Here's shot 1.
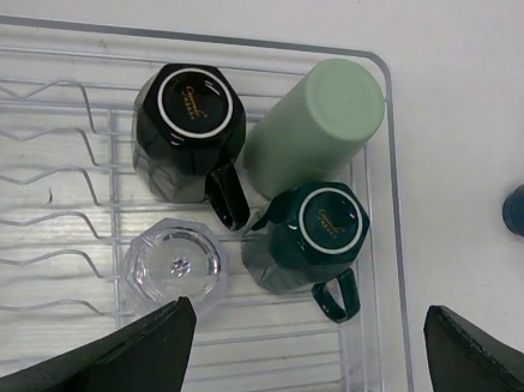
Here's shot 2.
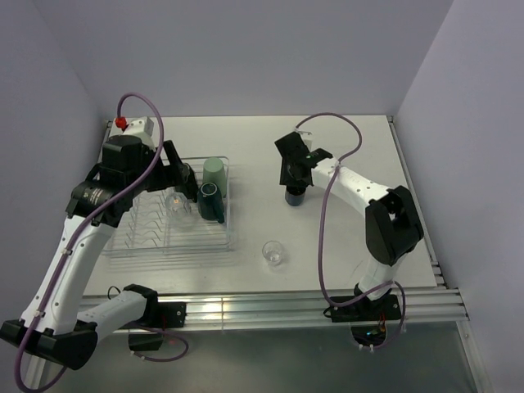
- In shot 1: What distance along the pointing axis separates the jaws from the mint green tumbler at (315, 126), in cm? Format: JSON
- {"answer_cm": 19}
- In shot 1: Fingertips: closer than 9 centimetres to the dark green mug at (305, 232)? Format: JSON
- {"answer": false}
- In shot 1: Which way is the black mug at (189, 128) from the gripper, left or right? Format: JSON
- {"answer": "left"}
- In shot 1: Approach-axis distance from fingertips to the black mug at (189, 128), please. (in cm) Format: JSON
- {"answer_cm": 17}
